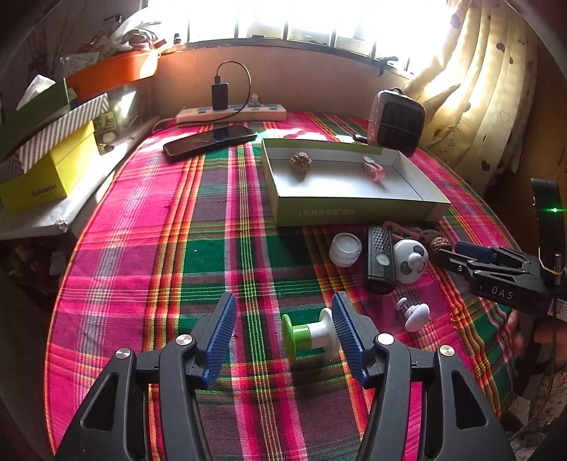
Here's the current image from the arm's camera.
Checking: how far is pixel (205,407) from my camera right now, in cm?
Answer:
Roughly 10.3 cm from the viewpoint.
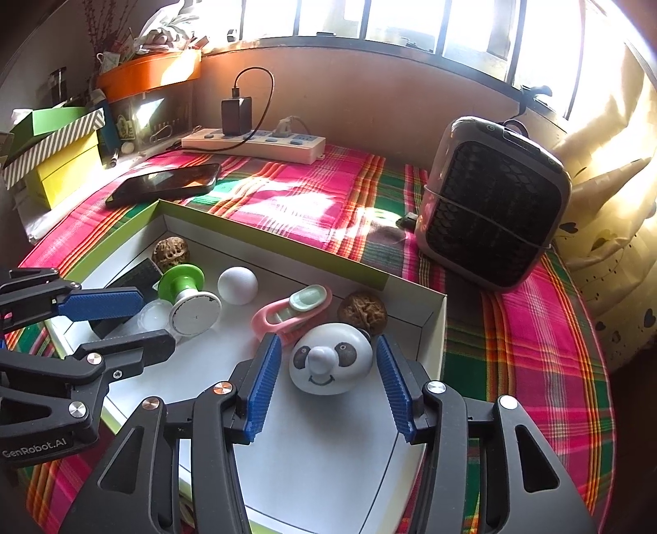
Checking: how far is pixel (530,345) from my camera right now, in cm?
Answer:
Roughly 16.0 cm from the viewpoint.
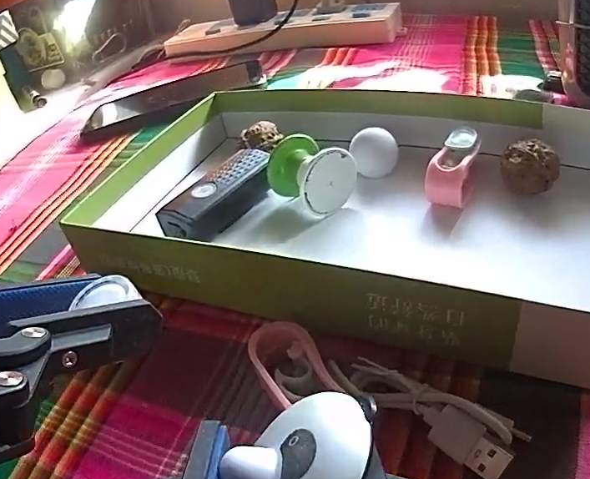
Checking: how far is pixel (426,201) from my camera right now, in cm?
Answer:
Roughly 24.7 cm from the viewpoint.
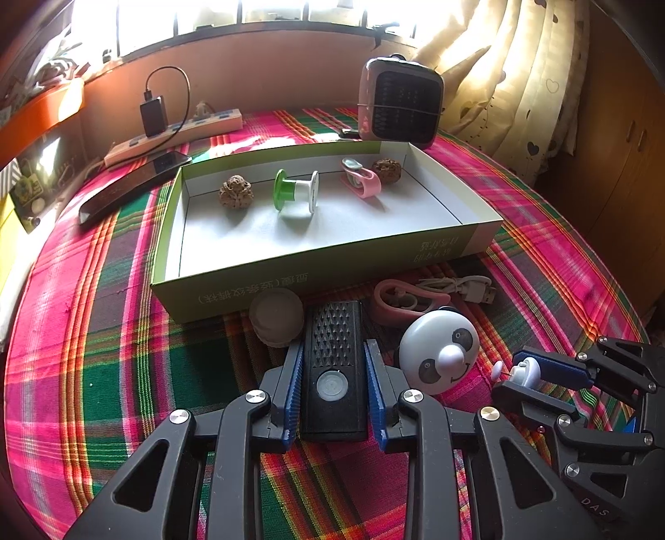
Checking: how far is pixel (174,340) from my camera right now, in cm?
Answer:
Roughly 12.5 cm from the viewpoint.
